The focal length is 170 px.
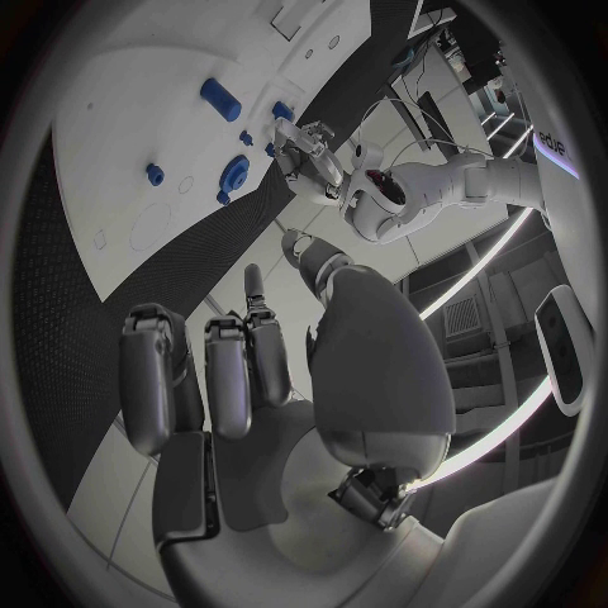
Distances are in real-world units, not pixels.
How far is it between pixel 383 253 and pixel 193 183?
153.9cm

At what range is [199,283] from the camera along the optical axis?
0.560 metres

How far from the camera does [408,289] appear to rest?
2.486m

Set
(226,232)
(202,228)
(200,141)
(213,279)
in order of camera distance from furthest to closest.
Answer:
1. (213,279)
2. (226,232)
3. (202,228)
4. (200,141)

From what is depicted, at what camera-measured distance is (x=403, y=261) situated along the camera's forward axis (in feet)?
4.486

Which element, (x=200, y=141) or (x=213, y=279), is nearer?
(x=200, y=141)

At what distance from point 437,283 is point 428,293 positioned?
9.30 inches

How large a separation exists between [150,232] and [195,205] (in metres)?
0.087

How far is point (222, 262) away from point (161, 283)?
42.1 cm

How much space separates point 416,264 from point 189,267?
5.464ft

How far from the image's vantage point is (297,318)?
151.2cm

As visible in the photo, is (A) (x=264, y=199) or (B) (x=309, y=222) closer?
(A) (x=264, y=199)

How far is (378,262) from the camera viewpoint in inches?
57.12

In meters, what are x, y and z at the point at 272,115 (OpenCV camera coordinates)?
(-0.041, -0.241, 0.207)

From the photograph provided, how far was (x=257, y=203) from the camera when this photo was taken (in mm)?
541

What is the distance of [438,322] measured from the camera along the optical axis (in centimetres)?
213.7

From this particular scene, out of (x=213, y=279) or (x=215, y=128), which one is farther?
(x=213, y=279)

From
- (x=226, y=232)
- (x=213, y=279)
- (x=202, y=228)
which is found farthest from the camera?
(x=213, y=279)

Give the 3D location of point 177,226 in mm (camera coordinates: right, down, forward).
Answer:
(-189, -98, 218)

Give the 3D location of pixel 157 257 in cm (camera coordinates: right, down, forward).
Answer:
(-23.4, -6.2, 22.2)

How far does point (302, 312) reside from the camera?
148.9 centimetres

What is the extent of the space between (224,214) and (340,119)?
56.2cm

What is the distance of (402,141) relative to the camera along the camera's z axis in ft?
3.211
